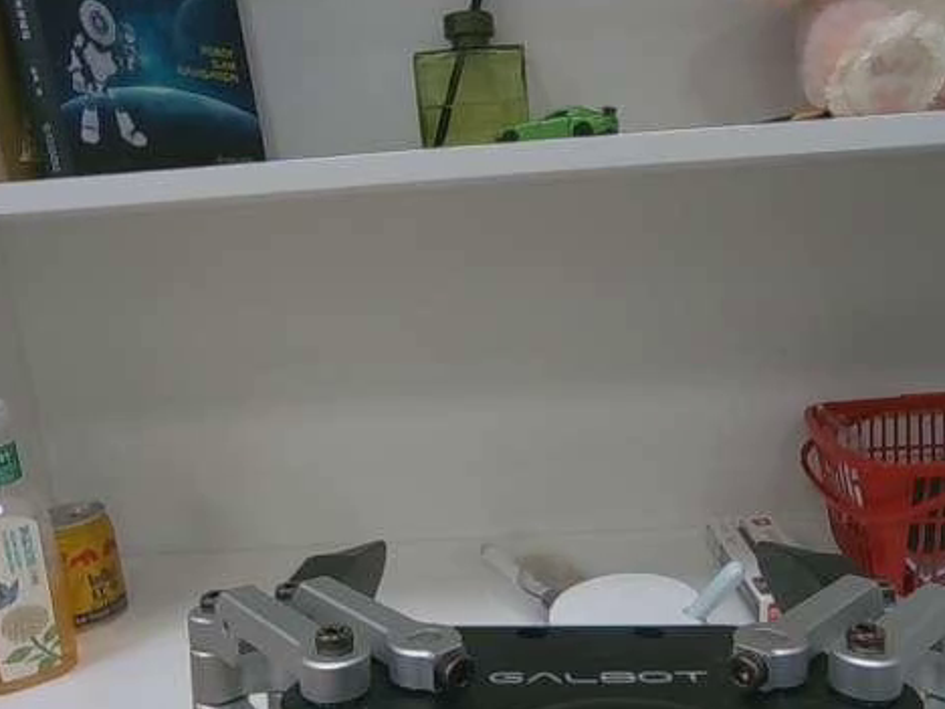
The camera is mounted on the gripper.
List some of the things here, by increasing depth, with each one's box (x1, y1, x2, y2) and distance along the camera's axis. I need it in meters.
white round plate: [549, 574, 697, 626]; 0.435 m
green toy car: [497, 107, 620, 143]; 0.506 m
yellow can: [50, 501, 127, 628]; 0.629 m
green glass diffuser bottle: [414, 10, 529, 147]; 0.636 m

